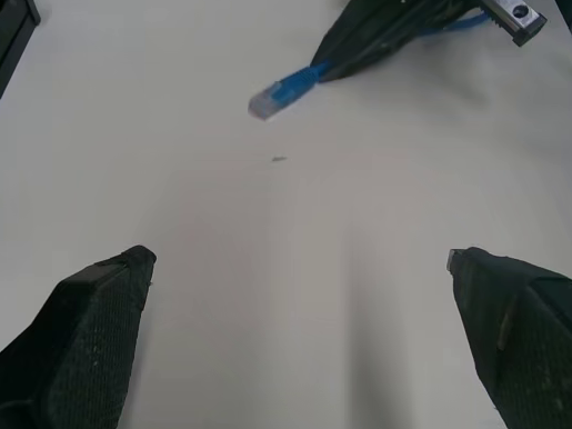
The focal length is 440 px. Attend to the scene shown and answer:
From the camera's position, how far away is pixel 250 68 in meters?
0.240

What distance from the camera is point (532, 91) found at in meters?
0.242

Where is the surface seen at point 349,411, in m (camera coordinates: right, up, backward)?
(0.020, -0.062, -0.136)

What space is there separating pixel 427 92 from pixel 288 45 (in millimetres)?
83

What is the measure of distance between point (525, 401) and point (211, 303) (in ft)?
0.350

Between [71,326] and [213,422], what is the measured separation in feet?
0.273

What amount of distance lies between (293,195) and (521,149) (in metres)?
0.115

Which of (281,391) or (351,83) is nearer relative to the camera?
(281,391)

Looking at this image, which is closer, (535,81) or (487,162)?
(487,162)

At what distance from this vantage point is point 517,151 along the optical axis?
21.3 centimetres

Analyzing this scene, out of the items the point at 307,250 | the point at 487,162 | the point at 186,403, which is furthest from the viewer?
the point at 487,162

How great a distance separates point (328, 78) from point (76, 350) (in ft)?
0.659

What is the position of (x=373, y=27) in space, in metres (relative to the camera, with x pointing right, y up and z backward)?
(0.043, 0.093, -0.220)

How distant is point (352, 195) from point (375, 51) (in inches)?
3.27

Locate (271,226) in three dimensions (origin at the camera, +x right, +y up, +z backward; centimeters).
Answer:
(-0.6, -0.5, -17.9)

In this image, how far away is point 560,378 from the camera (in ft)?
0.216

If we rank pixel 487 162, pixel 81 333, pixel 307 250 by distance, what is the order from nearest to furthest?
pixel 81 333 → pixel 307 250 → pixel 487 162

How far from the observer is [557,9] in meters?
0.296

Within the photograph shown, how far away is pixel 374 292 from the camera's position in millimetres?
163

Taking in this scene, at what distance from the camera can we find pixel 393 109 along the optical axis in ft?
0.736

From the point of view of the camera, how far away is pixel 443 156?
20.8cm

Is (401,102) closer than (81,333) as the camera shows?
No

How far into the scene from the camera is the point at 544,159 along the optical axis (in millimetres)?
212
